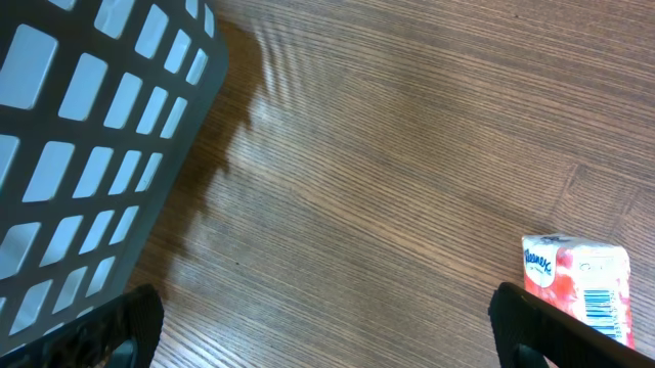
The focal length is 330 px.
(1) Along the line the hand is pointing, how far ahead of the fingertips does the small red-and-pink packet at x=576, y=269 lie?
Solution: 5.8 cm.
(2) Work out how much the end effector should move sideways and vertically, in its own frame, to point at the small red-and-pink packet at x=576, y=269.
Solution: 12.4 cm to the right; 3.7 cm down.
